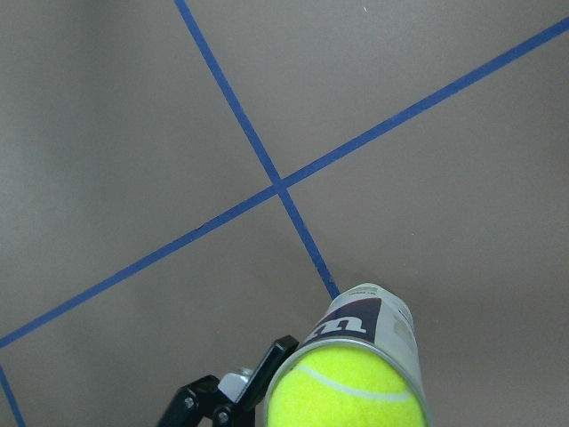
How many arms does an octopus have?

An octopus has eight arms.

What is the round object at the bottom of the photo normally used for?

Playing tennis

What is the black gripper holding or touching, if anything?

It is at the rim of a can that has a ball in its open end.

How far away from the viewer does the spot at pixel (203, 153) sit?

42.3 cm

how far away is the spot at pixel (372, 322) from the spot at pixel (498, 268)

23.4 cm

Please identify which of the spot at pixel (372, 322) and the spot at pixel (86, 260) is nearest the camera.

The spot at pixel (372, 322)

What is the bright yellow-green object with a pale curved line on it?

It is a tennis ball.

